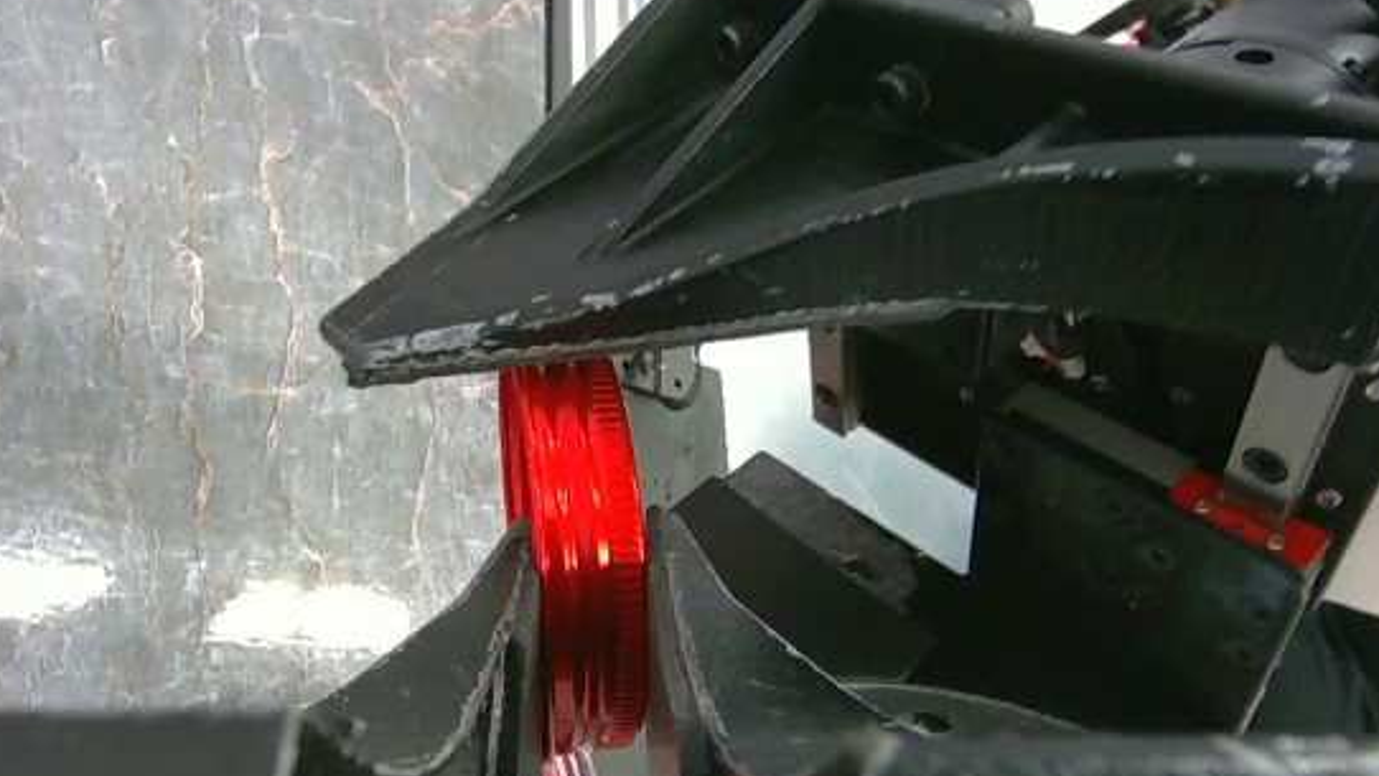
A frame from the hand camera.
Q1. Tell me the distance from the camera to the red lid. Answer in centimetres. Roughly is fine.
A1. 12 centimeters

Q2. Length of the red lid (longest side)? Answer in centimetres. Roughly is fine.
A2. 5 centimeters

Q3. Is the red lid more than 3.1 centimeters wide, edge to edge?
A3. No

